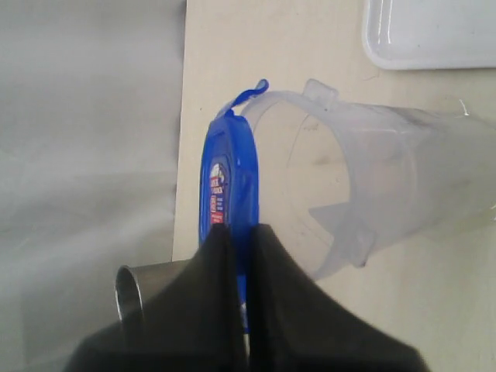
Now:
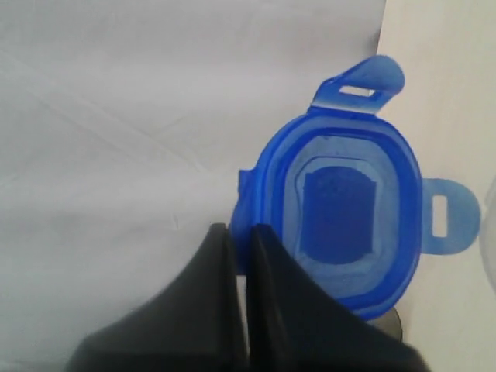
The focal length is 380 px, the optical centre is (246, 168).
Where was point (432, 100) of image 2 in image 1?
[233, 69]
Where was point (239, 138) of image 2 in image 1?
[46, 116]
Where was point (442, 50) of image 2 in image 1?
[235, 21]
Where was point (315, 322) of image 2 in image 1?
on the gripper
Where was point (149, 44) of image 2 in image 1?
out of view
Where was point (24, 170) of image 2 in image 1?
out of view
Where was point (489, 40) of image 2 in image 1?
[268, 12]
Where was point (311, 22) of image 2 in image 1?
out of view
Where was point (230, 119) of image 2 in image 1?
[31, 95]
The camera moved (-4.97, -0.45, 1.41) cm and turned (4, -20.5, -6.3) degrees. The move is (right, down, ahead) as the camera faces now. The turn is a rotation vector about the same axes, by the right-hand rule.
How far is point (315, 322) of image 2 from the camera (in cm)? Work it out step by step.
Match in image 1: it moves with the camera, so can't triangulate
Depth by eye: about 6.6 cm
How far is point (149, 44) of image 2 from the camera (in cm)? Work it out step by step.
Match in image 1: out of view, so can't triangulate
Depth by eye: about 48.8 cm
